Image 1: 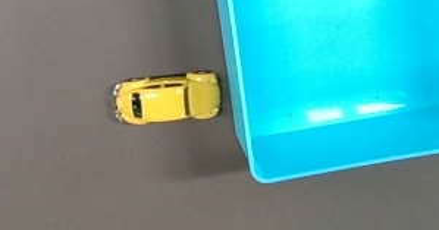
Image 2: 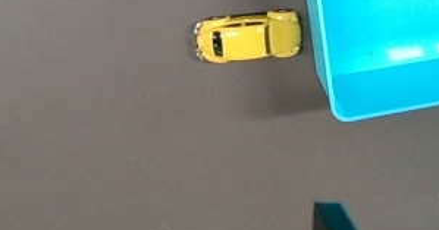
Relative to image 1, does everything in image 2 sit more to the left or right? right
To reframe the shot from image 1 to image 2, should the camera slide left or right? left
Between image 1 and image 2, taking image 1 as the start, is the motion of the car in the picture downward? no
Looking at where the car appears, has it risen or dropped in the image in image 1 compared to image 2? dropped
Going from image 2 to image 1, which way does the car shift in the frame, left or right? left
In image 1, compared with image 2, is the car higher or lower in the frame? lower
